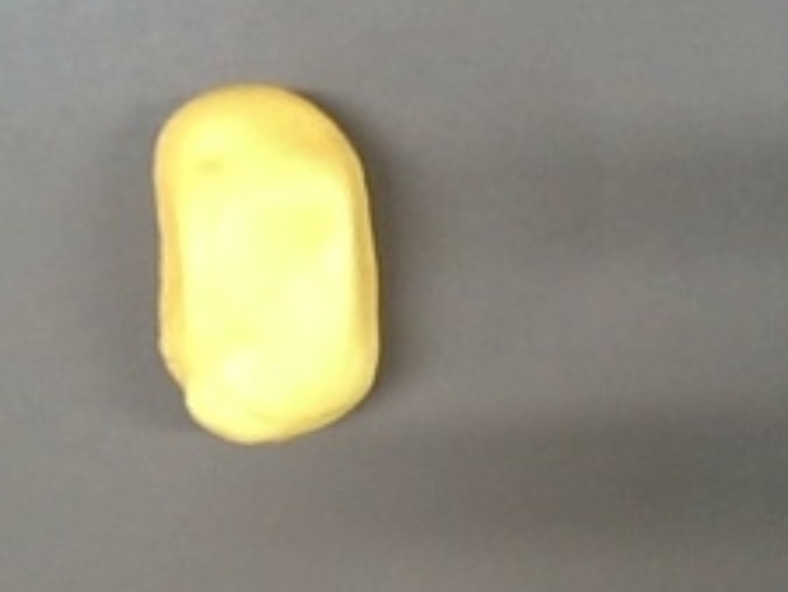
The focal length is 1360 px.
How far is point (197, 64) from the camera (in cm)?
37.1
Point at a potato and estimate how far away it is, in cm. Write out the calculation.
Location: (264, 264)
Edges: (260, 84), (275, 441)
Apparent size = √((275 − 260)² + (441 − 84)²) = 357 px
Physical size ≈ 8.9 cm
Depth = focal length × physical size / apparent size = 1360 × 8.9 / 357 = 33.9 cm
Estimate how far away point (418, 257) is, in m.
0.377
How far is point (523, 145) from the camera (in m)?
0.371
